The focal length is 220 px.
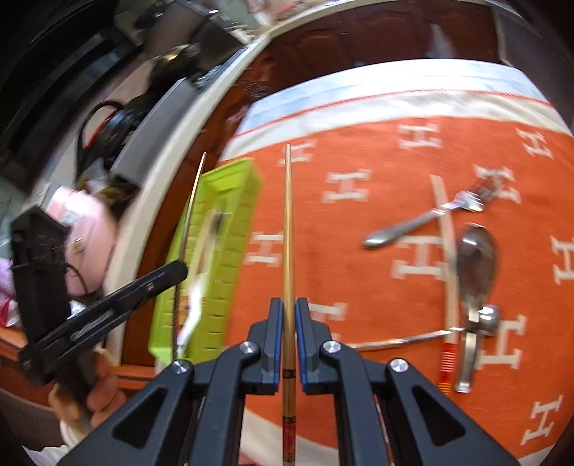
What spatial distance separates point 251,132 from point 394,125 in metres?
0.287

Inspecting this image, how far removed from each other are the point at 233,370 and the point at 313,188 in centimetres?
22.9

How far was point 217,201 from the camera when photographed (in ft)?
1.176

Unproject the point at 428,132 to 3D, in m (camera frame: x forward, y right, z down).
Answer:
(0.196, 0.167, -0.137)

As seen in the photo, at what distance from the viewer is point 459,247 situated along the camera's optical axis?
4.93 inches

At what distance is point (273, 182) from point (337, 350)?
26.4 cm

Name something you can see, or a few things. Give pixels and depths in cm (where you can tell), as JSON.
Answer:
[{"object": "wooden chopstick", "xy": [288, 229], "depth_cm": 13.9}, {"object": "white cuff", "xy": [72, 432]}]

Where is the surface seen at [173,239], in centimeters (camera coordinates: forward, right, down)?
(43.5, -25.2, -1.7)

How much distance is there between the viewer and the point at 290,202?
0.488 ft

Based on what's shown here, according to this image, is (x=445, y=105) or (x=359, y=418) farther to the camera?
(x=445, y=105)

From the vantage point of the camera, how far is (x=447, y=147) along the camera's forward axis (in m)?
0.177

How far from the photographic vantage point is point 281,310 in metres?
0.108

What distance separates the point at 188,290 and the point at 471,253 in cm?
34.8

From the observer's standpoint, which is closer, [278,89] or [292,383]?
[292,383]

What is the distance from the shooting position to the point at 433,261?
157 millimetres

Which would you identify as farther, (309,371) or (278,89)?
(278,89)

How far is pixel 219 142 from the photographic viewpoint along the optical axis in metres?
0.529

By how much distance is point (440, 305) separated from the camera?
0.141 meters
